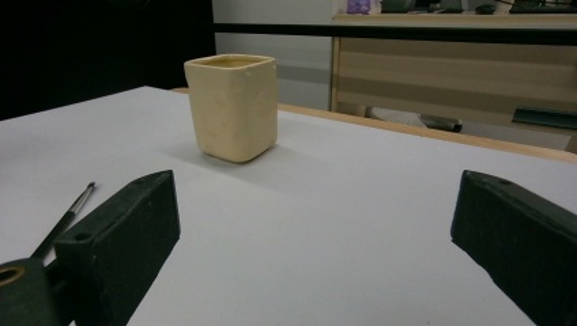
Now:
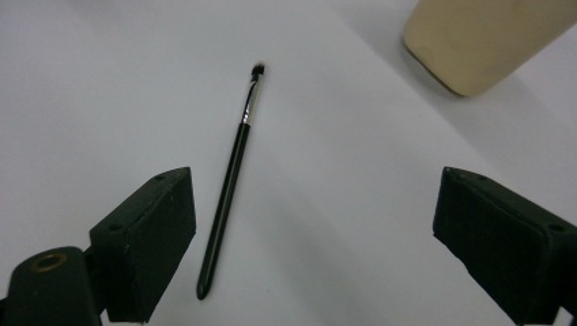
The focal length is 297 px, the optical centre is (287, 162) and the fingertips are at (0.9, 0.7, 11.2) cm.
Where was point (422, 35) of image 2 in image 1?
[202, 139]
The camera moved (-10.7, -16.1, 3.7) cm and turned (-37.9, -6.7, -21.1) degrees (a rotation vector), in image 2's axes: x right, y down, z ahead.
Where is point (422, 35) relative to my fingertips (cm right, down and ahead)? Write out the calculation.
In image 1: (202, 139)
Lens distortion: small
With the camera's turn undone = (202, 139) rotated by (37.9, 6.7, 21.1) degrees = (278, -137)
Shift in y = -137 - 35 = -172 px
Pixels from centre = -137 - 162 = -299 px
Depth = (focal length × move down - pixels from centre × move ahead) / shift = (297 × (-16.1) - (-299) × 3.7) / (-172) = (-4781.7 - (-1106.3)) / (-172) = -3675.4 / (-172) = 21.4 cm
Right of the camera = (x - centre x) × depth / focal length = (422 - 287) × 21.4 / 297 = 9.7 cm
Down from the camera = (y - centre y) × depth / focal length = (35 - 162) × 21.4 / 297 = -9.2 cm
Offset = (right, down, depth) - fingertips = (9.7, -9.2, 21.4) - (0.9, 0.7, 11.2) = (8.8, -9.9, 10.2) cm
Would the fingertips close on that exact spot? no
